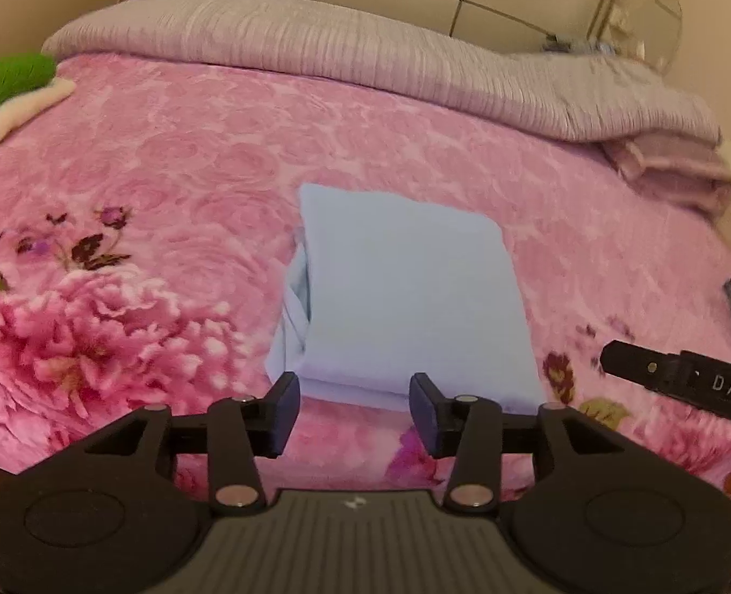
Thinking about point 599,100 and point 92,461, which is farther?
point 599,100

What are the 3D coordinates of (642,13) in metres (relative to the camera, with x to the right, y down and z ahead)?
(1.515, -1.514, 1.344)

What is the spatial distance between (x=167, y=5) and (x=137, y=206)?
2.367 ft

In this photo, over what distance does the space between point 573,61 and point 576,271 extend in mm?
1063

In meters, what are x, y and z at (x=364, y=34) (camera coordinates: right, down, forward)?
(0.000, -0.617, 0.800)

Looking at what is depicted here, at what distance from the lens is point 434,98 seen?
0.859 m

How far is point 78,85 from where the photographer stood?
1.900ft

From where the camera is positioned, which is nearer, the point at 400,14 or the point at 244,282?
the point at 244,282

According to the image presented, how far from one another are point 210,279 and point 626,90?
3.940 feet

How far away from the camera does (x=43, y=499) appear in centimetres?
4.6

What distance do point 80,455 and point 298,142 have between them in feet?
1.922

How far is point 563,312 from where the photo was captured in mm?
456

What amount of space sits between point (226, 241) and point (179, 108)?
364mm

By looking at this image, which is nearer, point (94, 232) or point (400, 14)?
point (94, 232)

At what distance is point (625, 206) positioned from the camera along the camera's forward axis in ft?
2.634

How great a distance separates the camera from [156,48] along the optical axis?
70.5cm

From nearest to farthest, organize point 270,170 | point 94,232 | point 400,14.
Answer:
point 94,232
point 270,170
point 400,14

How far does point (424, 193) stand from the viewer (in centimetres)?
56.4

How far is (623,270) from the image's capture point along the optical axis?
22.98 inches

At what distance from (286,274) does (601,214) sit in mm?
673

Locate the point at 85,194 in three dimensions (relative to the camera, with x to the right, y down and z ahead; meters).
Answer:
(-0.334, -0.121, 0.383)

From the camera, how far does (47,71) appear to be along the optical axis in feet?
1.481

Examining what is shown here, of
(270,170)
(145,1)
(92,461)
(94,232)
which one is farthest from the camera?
(145,1)
